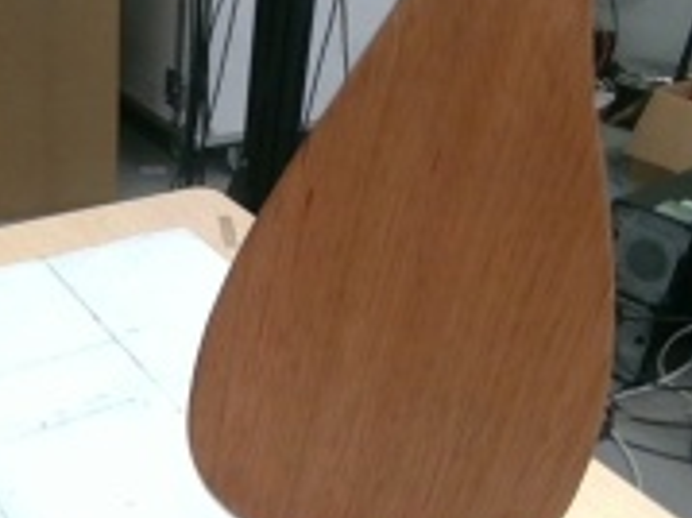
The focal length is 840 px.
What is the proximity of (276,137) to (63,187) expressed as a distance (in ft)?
2.695

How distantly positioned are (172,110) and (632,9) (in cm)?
200.9

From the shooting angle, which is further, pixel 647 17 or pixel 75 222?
pixel 647 17

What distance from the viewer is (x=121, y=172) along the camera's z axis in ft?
7.862

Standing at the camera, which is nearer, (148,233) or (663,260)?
(148,233)

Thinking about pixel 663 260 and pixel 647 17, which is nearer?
pixel 663 260

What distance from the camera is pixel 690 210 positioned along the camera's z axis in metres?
1.713

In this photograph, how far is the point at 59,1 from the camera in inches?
75.28

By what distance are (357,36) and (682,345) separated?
136.4 cm

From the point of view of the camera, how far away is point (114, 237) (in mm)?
728

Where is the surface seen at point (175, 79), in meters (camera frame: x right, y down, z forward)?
(-0.477, -0.500, 2.317)

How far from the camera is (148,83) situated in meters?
2.465

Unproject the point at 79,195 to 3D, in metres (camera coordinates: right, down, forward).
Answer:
(-0.709, -0.171, 2.164)

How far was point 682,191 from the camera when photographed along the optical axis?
1805mm

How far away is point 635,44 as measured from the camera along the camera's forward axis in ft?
11.570

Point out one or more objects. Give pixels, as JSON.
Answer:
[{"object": "wooden spatula", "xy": [411, 237]}]

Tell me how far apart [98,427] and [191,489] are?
0.249 feet

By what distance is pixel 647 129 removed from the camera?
9.258 ft
